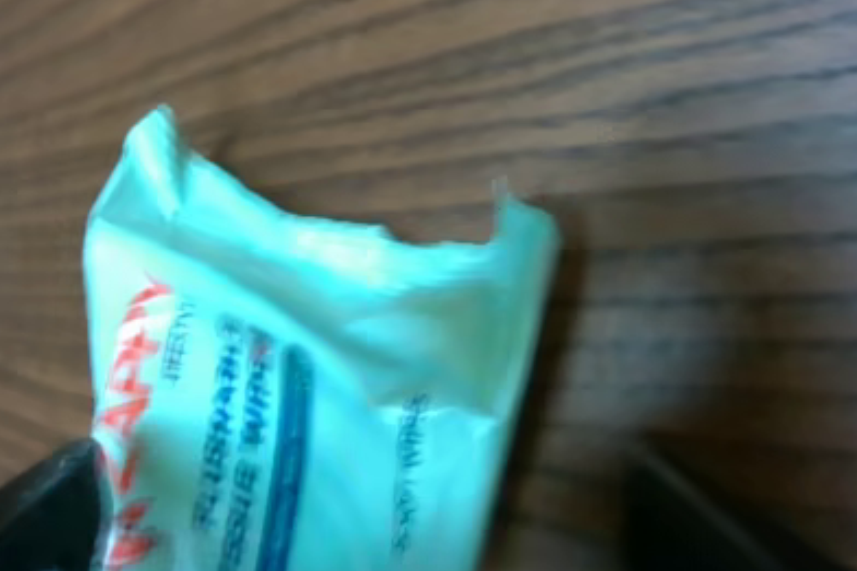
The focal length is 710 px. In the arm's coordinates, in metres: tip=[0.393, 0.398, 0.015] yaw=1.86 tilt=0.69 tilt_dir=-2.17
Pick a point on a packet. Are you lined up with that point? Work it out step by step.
Packet: pixel (311, 346)
Spot straight below the gripper: (362, 479)
Offset right in the picture ≈ -0.009 m
Offset up in the picture ≈ 0.017 m
Picture right, in the arm's axes = (cos(yaw), sin(yaw)) = (cos(1.86), sin(1.86)) = (-0.285, 0.958)
Picture up, in the arm's axes = (-sin(yaw), cos(yaw)) = (-0.958, -0.285)
Move = offset right × picture right + offset up × picture up = -0.009 × (-0.285, 0.958) + 0.017 × (-0.958, -0.285) = (-0.014, -0.013) m
Target = tip + move = (0.393, 0.398) + (-0.014, -0.013) = (0.379, 0.385) m
Distance to move = √((-0.014)² + (-0.013)²) = 0.019 m
Lined up (within 0.02 m)? 0.019 < 0.02, so yes
